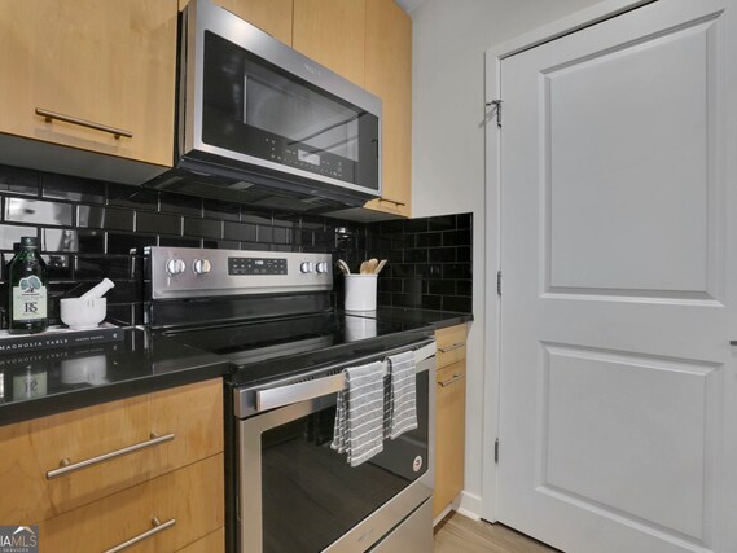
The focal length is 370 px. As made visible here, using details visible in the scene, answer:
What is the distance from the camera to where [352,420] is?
1.01 metres

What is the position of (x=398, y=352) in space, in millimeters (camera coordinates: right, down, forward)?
(100, 254, 1235)

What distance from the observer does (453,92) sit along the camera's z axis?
180cm

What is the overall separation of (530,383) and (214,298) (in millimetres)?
1333

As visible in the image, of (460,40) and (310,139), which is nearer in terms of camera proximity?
(310,139)

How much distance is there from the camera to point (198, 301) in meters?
1.33

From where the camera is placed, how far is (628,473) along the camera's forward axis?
1353 mm

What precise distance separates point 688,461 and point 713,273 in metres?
0.64

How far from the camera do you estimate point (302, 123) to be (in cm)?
131

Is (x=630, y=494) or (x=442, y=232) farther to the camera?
(x=442, y=232)

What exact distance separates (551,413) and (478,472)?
459mm

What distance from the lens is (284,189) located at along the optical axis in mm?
1327

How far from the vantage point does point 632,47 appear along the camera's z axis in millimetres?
1335

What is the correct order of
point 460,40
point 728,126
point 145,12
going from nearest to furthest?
point 145,12 → point 728,126 → point 460,40

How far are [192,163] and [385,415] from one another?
0.94m

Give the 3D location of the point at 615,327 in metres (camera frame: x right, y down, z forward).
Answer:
(0.92, 0.19, 1.37)

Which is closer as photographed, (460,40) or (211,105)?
(211,105)

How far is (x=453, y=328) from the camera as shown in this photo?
163 cm

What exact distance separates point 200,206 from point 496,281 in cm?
128

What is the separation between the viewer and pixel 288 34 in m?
1.30

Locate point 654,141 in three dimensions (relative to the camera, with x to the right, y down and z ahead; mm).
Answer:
(999, -470, 1289)

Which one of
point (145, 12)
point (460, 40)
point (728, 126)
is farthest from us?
point (460, 40)

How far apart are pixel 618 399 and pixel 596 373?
0.11m
